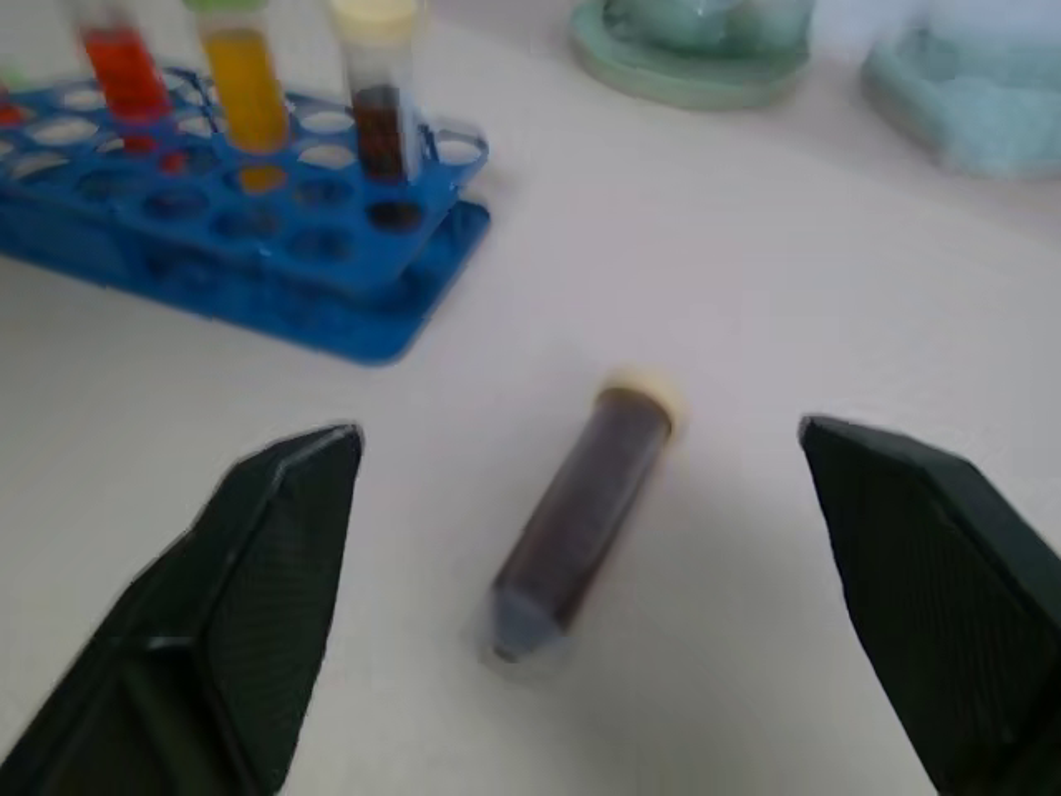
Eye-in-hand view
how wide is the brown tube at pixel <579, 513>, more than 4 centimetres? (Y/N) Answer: N
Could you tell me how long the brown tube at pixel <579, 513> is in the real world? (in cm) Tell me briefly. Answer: The estimated length of the brown tube at pixel <579, 513> is 10.3 centimetres.
